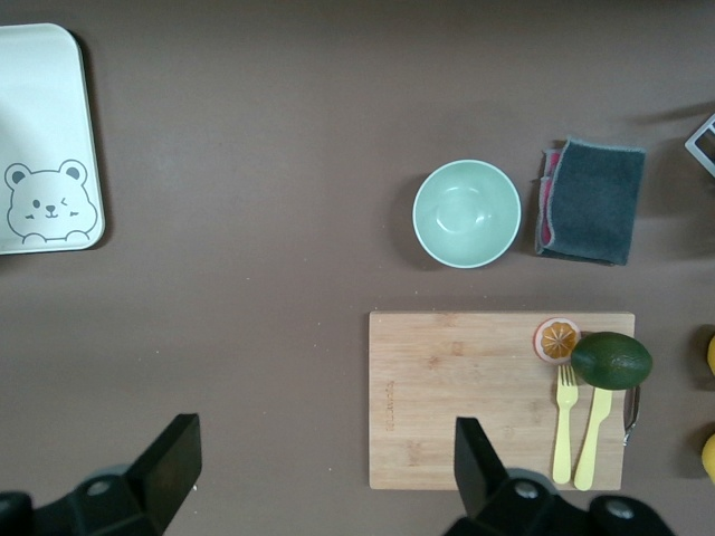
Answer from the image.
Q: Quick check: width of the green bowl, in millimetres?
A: 118
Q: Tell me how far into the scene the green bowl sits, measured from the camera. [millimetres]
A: 519
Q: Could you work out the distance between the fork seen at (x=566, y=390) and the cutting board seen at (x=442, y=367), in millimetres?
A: 157
